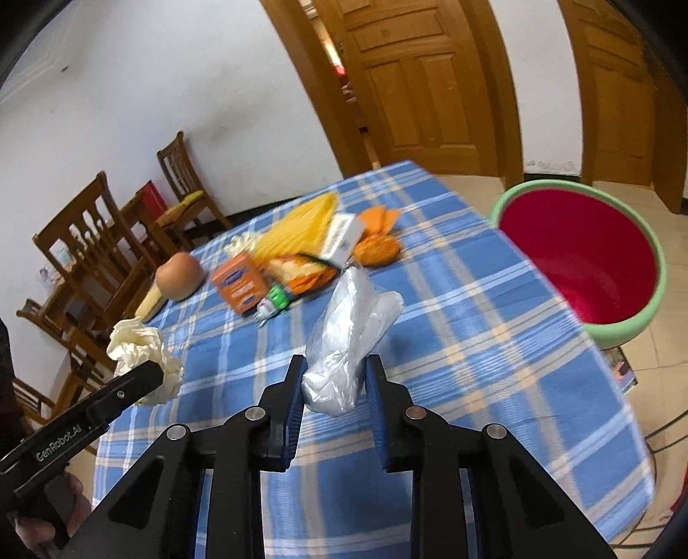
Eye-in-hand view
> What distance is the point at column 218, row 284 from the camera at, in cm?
24.7 centimetres
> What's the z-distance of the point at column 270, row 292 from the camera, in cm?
25.7 centimetres
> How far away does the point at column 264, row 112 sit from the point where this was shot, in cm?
118.8 centimetres
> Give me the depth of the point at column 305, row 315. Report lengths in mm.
242 millimetres
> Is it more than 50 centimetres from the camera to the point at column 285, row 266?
nope
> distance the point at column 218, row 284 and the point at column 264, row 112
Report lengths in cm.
140.5 centimetres
